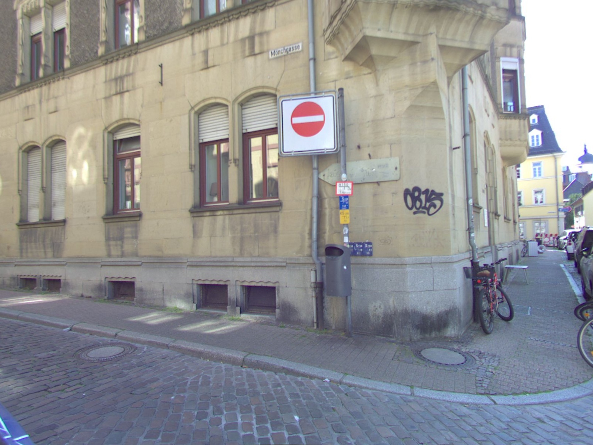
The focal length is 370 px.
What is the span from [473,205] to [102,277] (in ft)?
24.8

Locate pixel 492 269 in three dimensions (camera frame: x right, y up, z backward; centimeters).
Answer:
(295, -68, -567)

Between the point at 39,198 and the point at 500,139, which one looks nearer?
the point at 39,198

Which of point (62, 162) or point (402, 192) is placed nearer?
point (402, 192)

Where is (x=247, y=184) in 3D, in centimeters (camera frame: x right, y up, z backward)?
(-88, 67, -663)

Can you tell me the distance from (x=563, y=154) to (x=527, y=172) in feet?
11.7

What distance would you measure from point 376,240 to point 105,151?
6139 mm

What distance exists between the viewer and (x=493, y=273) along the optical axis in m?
5.74

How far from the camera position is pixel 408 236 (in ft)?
17.2

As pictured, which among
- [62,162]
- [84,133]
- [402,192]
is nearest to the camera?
[402,192]

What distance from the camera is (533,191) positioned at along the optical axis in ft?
132

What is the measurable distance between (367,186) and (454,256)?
156 centimetres

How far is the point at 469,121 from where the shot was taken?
6.57 meters

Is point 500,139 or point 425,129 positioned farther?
point 500,139

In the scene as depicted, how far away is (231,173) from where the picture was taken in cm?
800

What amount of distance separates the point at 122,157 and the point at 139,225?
5.62 feet

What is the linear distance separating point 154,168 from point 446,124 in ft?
17.5

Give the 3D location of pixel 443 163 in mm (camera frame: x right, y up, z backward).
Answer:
(2140, 837, -5458)

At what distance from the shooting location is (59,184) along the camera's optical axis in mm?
8788

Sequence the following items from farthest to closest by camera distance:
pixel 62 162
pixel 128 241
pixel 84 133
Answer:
pixel 62 162 → pixel 84 133 → pixel 128 241

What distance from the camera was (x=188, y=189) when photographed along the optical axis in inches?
270

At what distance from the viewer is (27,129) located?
9.12 m

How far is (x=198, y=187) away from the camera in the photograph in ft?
22.9
